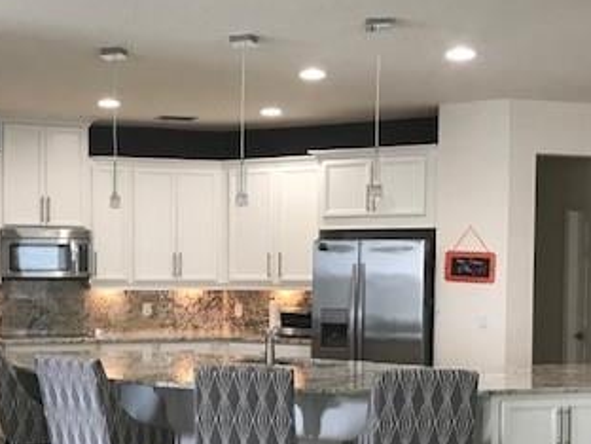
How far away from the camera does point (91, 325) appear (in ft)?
27.8

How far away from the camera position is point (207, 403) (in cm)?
448

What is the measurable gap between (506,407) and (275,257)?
12.9 feet

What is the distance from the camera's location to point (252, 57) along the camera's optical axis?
5.85 m

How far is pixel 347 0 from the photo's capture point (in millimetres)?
4695

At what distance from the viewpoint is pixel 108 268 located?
831cm

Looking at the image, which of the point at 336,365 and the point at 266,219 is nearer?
the point at 336,365

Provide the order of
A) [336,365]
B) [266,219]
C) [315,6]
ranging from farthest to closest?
[266,219] > [336,365] > [315,6]

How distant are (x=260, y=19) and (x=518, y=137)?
9.44ft

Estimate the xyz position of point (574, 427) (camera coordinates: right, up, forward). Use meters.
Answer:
(1.34, -0.99, 4.98)

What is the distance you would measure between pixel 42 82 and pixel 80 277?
209 centimetres

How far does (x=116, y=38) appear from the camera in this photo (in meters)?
5.35

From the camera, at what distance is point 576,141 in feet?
24.6

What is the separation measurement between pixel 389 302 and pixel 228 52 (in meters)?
2.73

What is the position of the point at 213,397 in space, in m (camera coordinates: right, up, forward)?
(-0.37, -0.78, 4.48)

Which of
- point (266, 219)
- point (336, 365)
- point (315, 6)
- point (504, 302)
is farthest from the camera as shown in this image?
point (266, 219)

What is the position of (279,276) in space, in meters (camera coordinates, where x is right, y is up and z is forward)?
(-0.14, -0.45, 8.50)

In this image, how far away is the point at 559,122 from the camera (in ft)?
24.5

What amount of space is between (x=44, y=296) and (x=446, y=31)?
4.44 meters

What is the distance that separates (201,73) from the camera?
6286 mm

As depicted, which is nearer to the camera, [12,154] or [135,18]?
[135,18]

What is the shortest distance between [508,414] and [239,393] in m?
1.30

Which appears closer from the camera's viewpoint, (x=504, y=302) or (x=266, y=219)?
(x=504, y=302)
